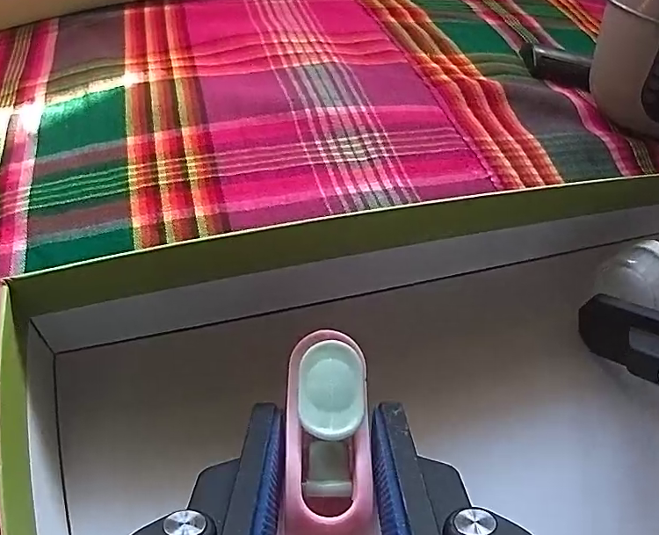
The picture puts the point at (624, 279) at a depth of 15 centimeters.
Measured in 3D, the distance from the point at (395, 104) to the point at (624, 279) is 11 centimeters.
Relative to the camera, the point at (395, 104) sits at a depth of 21 centimeters.
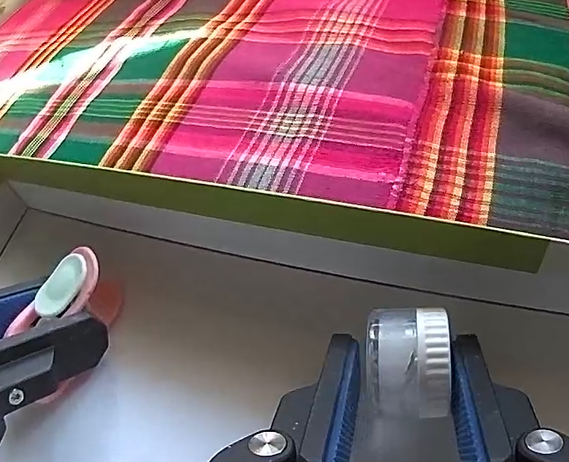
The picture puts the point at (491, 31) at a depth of 21 centimeters.
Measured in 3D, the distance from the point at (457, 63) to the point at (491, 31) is 4 centimeters.
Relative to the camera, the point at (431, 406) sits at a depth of 10 centimeters.
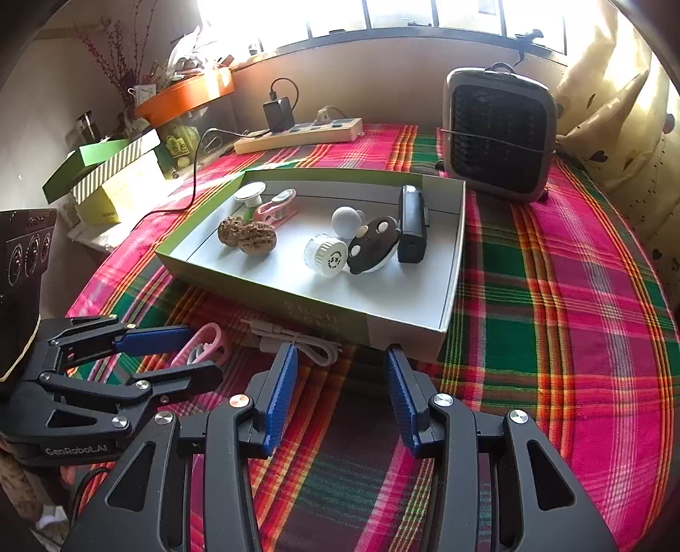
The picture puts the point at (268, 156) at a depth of 41 centimeters.
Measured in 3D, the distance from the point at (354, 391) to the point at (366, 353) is 2 centimeters.
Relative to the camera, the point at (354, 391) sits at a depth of 13 centimeters.
